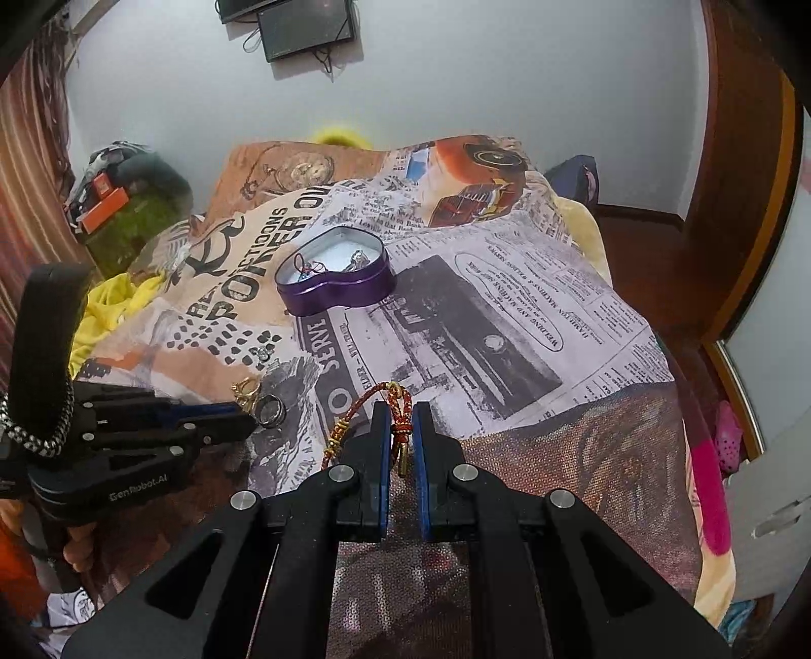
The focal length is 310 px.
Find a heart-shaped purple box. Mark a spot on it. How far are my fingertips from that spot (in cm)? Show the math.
Where the fingertips would meet: pixel (398, 421), depth ≈ 12.9 cm
Heart-shaped purple box: pixel (314, 291), depth ≈ 25.1 cm
Forward = object depth - fingertip depth = 25.1 - 12.9 = 12.2 cm
Right of the fingertips ≈ -6.8 cm
Down from the fingertips ≈ -7.2 cm
Straight-line distance = √(forward² + right² + down²) = √(12.2² + (-6.8)² + (-7.2)²) = 15.7 cm
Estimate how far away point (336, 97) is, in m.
1.084
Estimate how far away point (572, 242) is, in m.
0.351
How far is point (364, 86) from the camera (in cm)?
104.8
